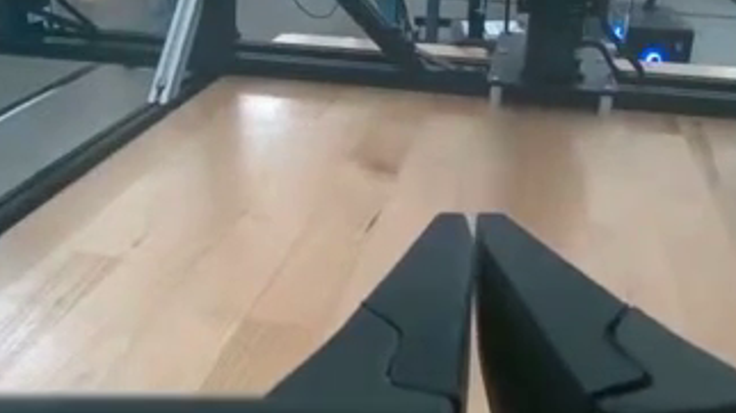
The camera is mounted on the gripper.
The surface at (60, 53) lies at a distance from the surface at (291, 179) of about 448mm.
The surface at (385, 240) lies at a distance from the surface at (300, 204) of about 78mm.
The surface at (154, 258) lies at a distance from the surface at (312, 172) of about 160mm.
